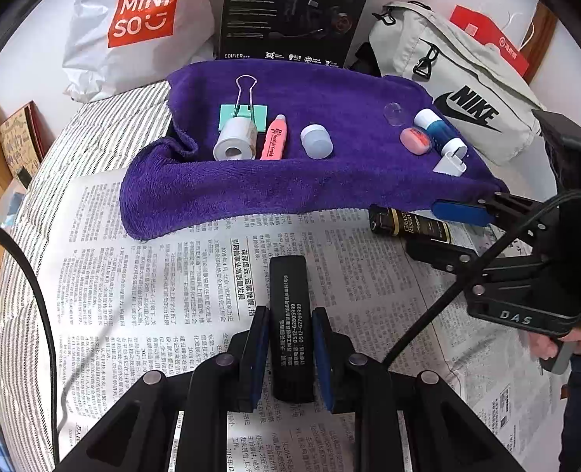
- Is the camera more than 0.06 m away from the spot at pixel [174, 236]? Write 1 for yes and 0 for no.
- 1
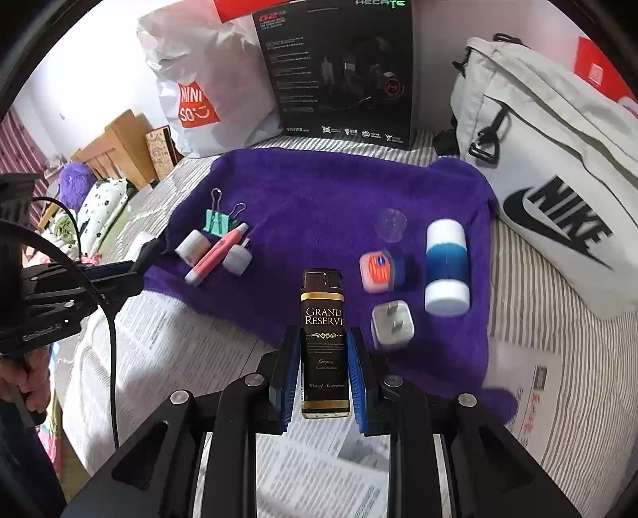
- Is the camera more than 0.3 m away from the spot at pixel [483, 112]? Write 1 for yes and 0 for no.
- 0
